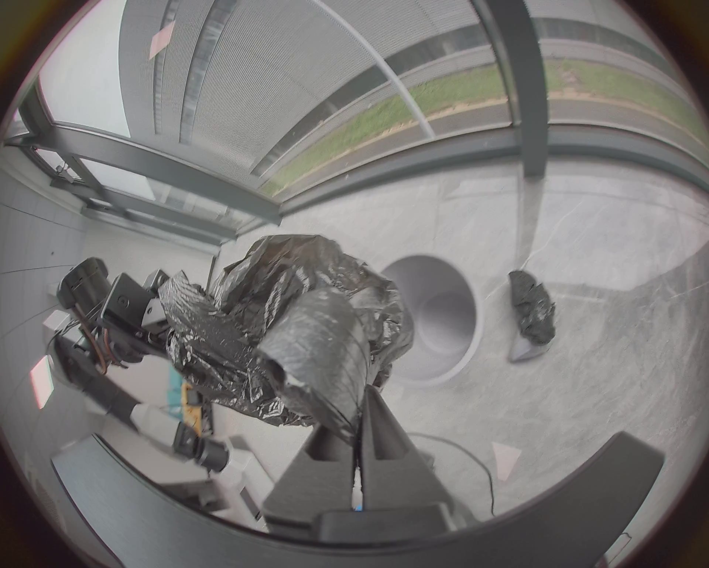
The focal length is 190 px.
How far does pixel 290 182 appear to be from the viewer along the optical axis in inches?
39.37

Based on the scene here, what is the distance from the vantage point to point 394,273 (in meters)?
0.38
